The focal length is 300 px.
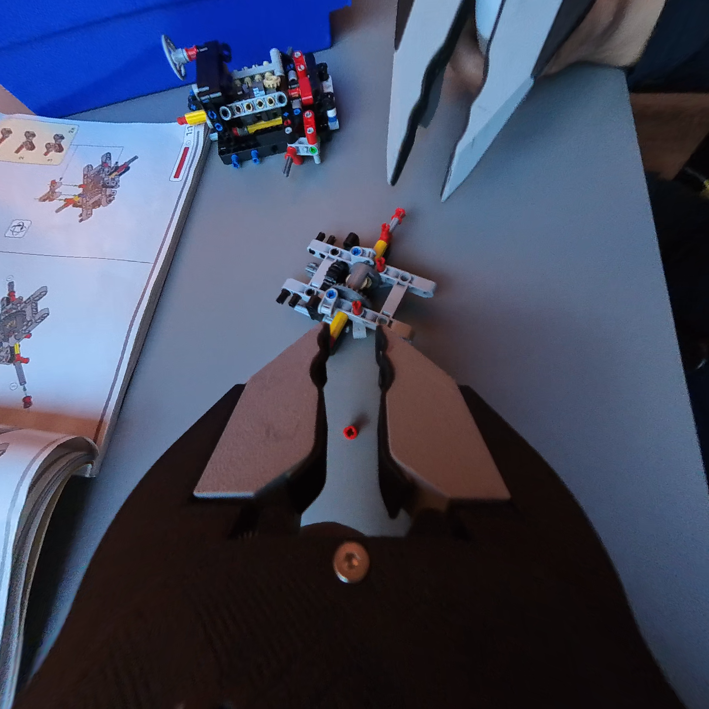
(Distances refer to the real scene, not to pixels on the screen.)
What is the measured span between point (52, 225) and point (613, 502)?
0.41m

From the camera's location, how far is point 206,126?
240 millimetres

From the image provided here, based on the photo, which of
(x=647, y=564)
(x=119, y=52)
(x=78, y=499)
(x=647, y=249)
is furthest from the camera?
(x=119, y=52)

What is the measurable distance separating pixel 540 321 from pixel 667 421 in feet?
0.28

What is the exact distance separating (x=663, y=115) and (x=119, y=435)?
1.79 meters

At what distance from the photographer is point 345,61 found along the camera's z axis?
0.862 ft

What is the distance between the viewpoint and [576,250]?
0.646 ft

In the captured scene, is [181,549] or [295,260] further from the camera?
[295,260]

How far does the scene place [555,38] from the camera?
0.465 ft

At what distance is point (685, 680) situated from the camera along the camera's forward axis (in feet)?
0.43

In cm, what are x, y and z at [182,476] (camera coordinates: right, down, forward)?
(-3.9, 2.7, 6.7)

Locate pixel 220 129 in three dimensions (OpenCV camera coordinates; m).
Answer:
(-0.096, -0.161, 0.213)

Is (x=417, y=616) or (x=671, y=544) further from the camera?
(x=671, y=544)

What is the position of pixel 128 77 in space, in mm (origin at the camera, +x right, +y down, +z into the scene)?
(-190, -233, 250)

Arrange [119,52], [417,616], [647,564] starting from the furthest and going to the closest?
[119,52] → [647,564] → [417,616]

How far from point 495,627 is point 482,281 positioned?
7.35 inches

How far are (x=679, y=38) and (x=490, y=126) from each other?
8.27 inches

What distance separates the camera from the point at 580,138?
22.3 cm

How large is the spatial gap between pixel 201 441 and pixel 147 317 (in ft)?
0.55

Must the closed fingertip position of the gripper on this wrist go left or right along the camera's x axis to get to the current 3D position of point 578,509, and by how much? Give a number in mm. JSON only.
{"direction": "right", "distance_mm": 46}

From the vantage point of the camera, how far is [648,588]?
14.3 centimetres

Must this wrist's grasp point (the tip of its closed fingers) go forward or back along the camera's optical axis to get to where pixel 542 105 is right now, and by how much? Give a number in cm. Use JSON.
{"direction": "forward", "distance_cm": 8.2}

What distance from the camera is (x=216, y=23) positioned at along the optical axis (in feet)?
0.76

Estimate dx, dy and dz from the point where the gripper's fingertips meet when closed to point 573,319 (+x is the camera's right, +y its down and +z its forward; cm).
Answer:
(13.6, -0.7, 3.2)

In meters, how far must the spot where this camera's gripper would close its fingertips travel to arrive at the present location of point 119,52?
0.30

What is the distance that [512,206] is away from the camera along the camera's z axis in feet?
0.69

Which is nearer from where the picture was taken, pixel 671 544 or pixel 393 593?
pixel 393 593
